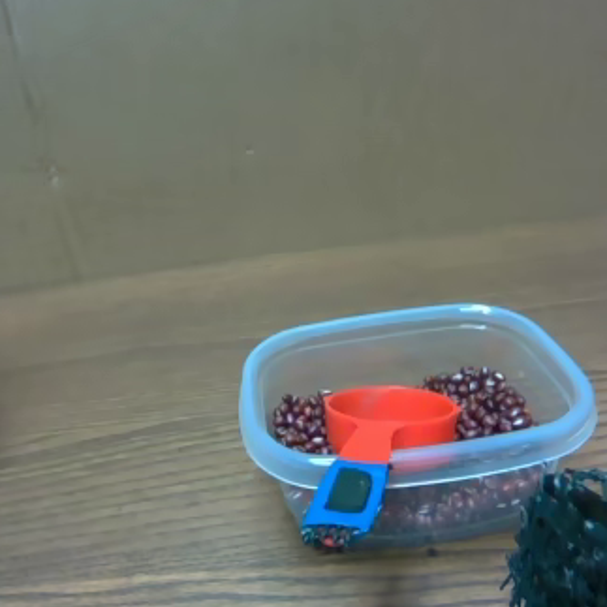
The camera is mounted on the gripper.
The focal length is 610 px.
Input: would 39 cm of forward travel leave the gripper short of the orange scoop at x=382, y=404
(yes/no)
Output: No.
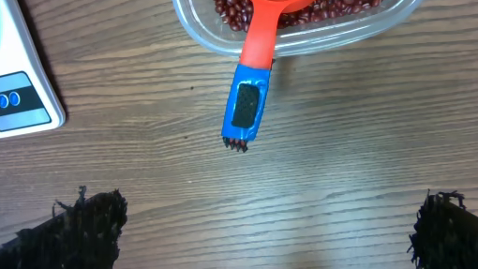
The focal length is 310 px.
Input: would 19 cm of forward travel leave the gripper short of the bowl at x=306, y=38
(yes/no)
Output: No.
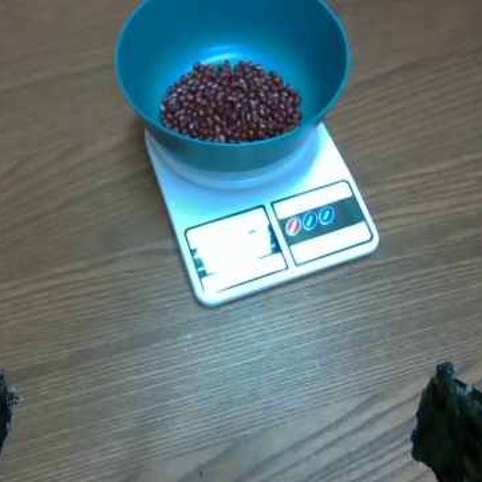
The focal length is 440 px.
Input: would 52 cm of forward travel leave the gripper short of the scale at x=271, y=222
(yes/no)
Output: No.
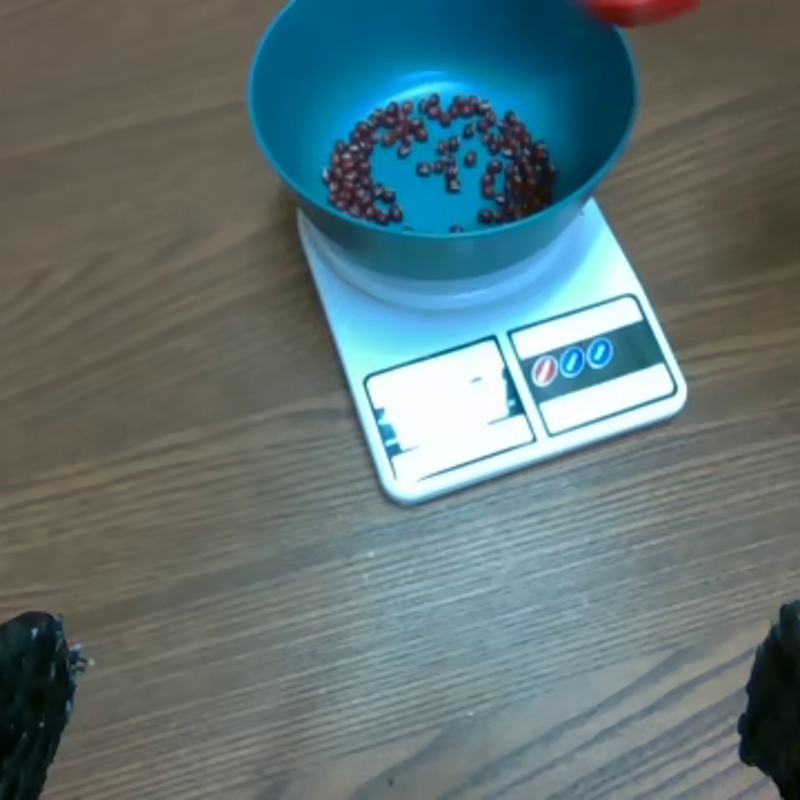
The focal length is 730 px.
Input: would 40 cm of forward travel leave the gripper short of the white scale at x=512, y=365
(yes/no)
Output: No.
